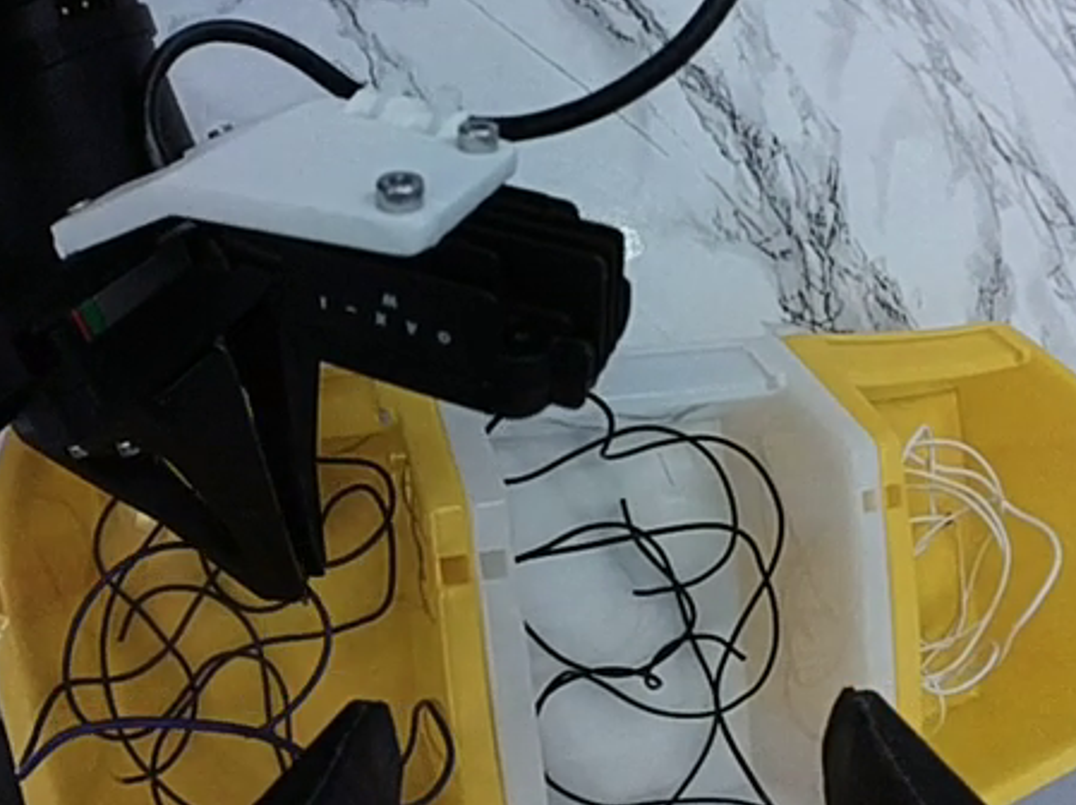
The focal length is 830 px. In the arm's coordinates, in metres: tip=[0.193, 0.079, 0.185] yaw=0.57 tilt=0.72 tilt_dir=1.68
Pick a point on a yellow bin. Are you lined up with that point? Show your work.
Yellow bin: pixel (988, 391)
Where the gripper would land if it went straight down: (465, 616)
Offset right in the image: about 0.229 m
Offset up in the image: about 0.060 m
Image right, in the arm's axes = (cos(yaw), sin(yaw)) = (cos(0.57), sin(0.57)) = (0.842, 0.540)
Image up, in the arm's axes = (-sin(yaw), cos(yaw)) = (-0.540, 0.842)
Move = offset right * image right + offset up * image up = 0.229 * (0.842, 0.540) + 0.060 * (-0.540, 0.842) = (0.160, 0.174) m
Goal = tip + move = (0.193, 0.079) + (0.160, 0.174) = (0.353, 0.253) m
Length of the move = sqrt(0.160^2 + 0.174^2) = 0.236 m
Lined up (within 0.02 m)? 0.236 >= 0.02, so no
